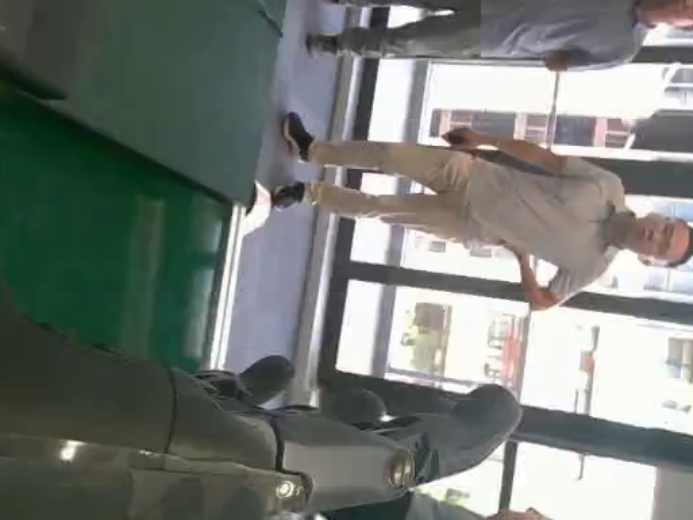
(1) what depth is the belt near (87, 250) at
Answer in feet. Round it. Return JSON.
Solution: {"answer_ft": 2}
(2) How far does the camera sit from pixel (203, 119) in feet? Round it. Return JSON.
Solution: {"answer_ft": 2}
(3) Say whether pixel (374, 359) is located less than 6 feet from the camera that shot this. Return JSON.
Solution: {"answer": false}
